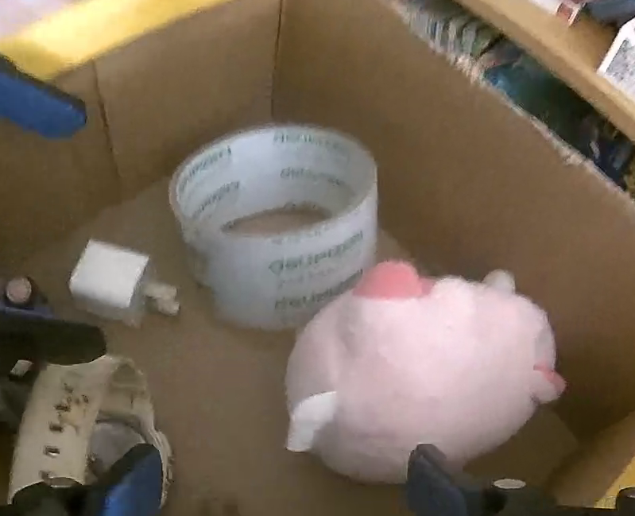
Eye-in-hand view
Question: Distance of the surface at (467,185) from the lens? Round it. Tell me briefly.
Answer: The depth of the surface at (467,185) is 22 cm.

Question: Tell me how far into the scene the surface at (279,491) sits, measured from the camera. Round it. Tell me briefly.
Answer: The surface at (279,491) sits 22 cm from the camera.

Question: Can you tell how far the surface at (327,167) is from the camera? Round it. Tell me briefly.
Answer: The camera is separated from the surface at (327,167) by 25 cm.

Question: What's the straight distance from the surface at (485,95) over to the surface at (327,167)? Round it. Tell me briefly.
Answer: The Euclidean distance from the surface at (485,95) to the surface at (327,167) measures 8 cm.

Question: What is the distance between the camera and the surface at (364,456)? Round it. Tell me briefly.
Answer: From the viewpoint of this photo, the surface at (364,456) is 18 cm away.

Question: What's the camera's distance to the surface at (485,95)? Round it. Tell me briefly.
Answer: From the lens, the surface at (485,95) is about 19 cm away.

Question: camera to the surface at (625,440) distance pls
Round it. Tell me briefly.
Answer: The z-distance from the camera to the surface at (625,440) is 17 cm.

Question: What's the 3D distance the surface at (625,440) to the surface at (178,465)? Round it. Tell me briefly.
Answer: distance from the surface at (625,440) to the surface at (178,465) is roughly 17 cm

